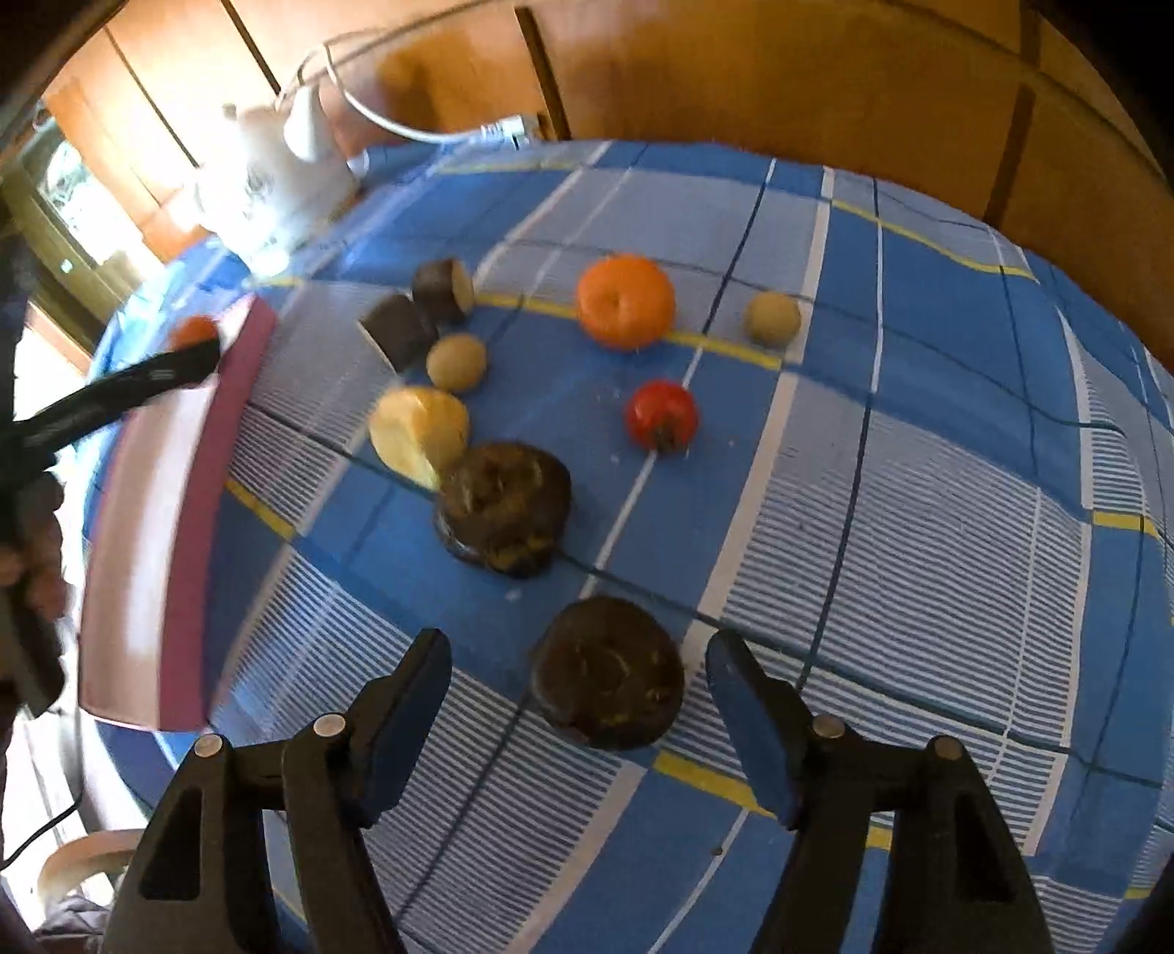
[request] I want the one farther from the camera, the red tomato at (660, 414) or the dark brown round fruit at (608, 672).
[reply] the red tomato
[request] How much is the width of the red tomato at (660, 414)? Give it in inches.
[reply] 1.0 in
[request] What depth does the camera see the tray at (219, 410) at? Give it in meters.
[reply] 0.206 m
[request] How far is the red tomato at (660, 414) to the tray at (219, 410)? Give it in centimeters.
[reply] 25.5 cm
